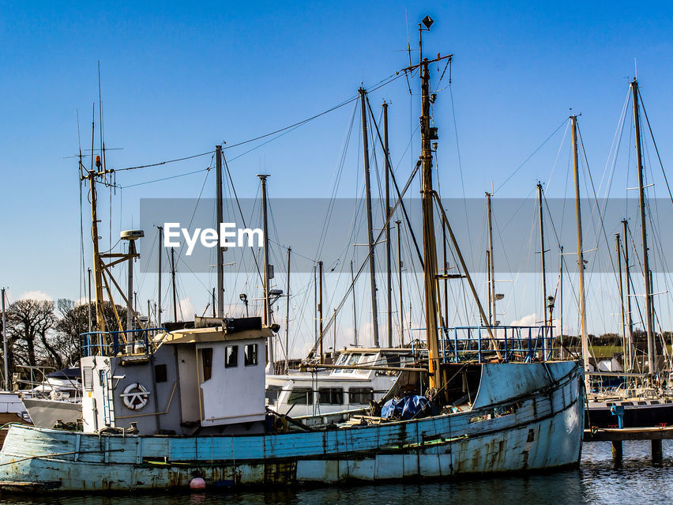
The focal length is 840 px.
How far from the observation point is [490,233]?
49.9 meters

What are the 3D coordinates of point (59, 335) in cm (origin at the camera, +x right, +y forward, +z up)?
(-2325, 6982, -698)

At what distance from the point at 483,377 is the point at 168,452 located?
9351mm

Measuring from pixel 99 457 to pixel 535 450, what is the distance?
12921 mm

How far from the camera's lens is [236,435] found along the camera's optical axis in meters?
23.5

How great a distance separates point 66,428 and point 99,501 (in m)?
3.74

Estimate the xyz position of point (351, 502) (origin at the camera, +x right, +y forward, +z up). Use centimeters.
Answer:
(38, 2175, -638)

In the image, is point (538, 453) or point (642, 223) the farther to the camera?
point (642, 223)

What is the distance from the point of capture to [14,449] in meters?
22.8

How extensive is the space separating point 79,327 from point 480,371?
49.1 m

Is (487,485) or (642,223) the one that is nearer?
(487,485)

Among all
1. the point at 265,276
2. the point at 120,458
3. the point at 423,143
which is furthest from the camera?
the point at 265,276

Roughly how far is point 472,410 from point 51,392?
2162 cm

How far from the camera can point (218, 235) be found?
109 ft

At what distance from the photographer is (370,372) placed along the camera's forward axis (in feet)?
110

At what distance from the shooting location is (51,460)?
2252cm

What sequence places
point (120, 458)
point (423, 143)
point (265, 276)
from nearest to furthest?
1. point (120, 458)
2. point (423, 143)
3. point (265, 276)

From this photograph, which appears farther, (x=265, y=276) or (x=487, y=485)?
(x=265, y=276)

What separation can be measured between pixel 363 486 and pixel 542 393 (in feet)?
20.5

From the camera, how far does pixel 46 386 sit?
142ft

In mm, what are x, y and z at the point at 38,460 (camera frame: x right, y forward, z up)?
(-8073, 22548, -5629)

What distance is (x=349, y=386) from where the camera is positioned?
32592mm

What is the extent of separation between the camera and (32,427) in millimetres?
22861
